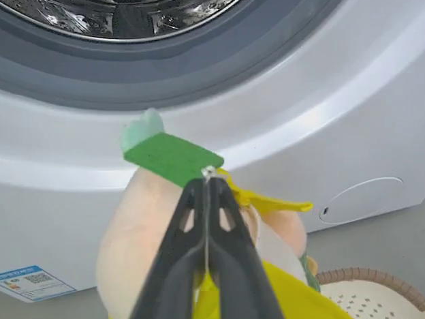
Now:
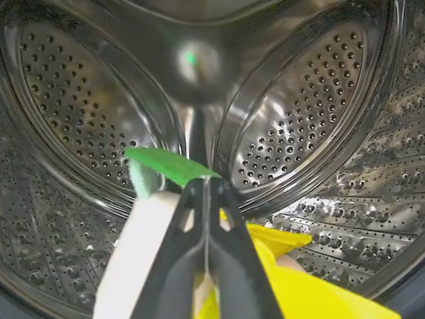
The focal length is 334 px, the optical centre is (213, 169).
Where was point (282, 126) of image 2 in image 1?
out of view
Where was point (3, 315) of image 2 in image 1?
out of view
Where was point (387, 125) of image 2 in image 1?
out of view
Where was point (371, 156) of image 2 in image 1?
out of view
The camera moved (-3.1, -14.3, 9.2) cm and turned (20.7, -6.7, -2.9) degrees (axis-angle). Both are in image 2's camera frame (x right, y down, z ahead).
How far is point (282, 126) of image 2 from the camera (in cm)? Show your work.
Match in image 1: out of view, so can't triangulate
Depth by eye ≈ 49.7 cm
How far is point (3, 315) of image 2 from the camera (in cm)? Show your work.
Match in image 1: out of view, so can't triangulate
Depth by eye ≈ 20.1 cm
